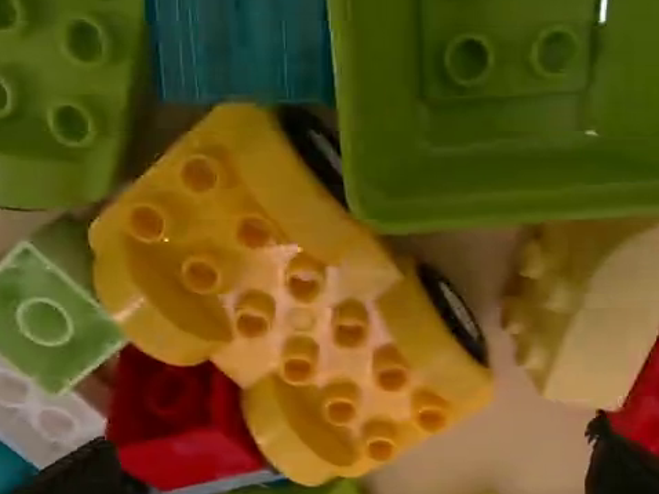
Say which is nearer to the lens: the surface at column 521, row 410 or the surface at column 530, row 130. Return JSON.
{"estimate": "surface at column 530, row 130"}
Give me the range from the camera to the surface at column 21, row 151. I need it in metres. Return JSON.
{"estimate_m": 0.112}
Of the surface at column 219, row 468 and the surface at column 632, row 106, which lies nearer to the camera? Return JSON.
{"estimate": "surface at column 632, row 106"}
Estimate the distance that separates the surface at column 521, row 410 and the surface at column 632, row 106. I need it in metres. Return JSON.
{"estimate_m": 0.098}
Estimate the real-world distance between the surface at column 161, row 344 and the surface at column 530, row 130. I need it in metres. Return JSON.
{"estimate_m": 0.091}
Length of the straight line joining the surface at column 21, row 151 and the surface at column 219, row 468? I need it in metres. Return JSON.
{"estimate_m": 0.091}
